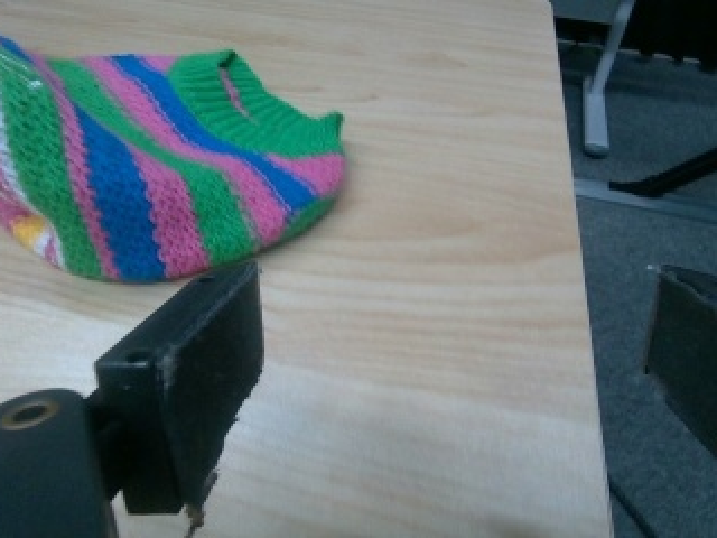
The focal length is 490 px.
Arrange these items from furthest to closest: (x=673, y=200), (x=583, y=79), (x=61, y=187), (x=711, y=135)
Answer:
(x=583, y=79) → (x=711, y=135) → (x=673, y=200) → (x=61, y=187)

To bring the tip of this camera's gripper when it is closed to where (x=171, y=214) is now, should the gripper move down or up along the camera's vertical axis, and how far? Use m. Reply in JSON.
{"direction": "up", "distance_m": 0.025}

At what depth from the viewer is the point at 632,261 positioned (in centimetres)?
120.3

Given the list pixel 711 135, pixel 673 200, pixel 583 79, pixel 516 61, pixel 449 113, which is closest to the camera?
pixel 449 113

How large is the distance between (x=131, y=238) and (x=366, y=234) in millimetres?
82

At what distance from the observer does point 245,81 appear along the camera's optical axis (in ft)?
0.82

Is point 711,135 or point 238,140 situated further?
point 711,135

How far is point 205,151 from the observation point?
0.21m

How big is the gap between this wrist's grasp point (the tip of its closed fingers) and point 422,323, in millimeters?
53

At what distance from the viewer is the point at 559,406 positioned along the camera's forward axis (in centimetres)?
14.0

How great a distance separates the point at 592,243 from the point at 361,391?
127.3 cm

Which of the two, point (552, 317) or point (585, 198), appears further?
point (585, 198)

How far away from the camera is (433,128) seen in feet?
0.83

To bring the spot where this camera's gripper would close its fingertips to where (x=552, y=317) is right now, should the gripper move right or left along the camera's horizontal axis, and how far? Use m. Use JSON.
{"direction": "right", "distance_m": 0.048}

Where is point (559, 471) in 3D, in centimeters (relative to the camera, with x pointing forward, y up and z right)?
(12.7, -5.5, 5.4)

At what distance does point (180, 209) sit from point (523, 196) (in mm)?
142

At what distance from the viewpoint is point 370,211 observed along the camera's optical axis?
0.672 ft

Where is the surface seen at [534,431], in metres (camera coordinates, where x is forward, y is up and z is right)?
(0.135, -0.047, 0.050)

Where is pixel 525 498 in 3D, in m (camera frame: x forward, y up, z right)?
(0.122, -0.059, 0.043)

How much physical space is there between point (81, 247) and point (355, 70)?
20.2cm

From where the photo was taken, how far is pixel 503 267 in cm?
18.2

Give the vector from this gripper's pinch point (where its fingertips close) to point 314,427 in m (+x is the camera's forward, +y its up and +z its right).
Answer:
(0.026, -0.037, -0.031)

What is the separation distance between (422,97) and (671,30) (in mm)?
2360

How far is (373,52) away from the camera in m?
0.33

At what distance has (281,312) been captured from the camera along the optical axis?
0.546 ft

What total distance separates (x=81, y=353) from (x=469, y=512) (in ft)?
0.40

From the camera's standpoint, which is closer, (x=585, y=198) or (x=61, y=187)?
(x=61, y=187)
